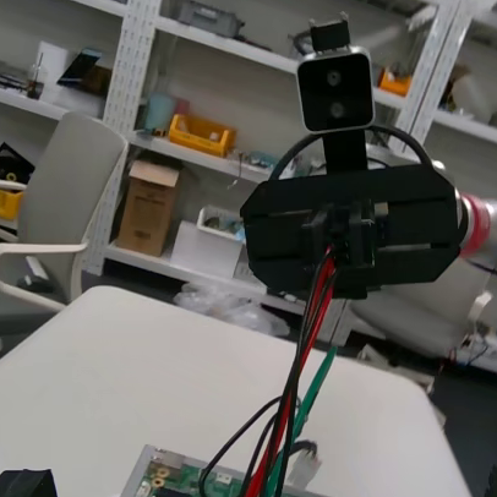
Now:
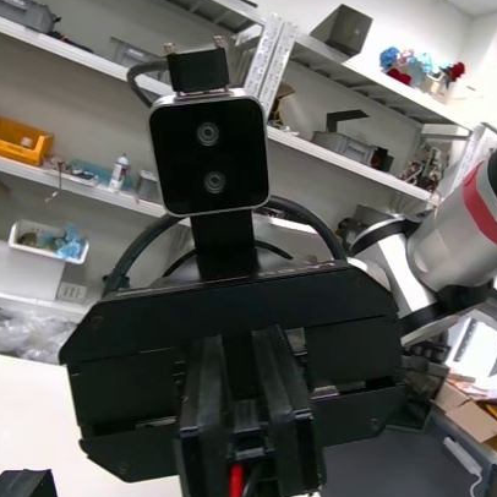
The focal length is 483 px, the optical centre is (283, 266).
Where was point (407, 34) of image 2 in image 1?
out of view
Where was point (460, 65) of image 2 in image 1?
out of view
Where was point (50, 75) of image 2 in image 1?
[235, 75]
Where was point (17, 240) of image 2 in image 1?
[204, 223]
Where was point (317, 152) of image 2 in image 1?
[493, 135]
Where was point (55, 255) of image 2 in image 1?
[234, 237]
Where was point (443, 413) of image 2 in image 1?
out of view
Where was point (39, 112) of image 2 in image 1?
[225, 109]
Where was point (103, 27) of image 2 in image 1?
[281, 27]
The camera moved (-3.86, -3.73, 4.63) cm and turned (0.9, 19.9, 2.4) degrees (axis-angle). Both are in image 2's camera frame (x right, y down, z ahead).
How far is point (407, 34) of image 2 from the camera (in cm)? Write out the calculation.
Same point in image 1: out of view, so can't triangulate
Depth by eye: about 334.0 cm
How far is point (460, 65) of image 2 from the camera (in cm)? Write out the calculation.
Same point in image 1: out of view, so can't triangulate
Depth by eye: about 306.7 cm
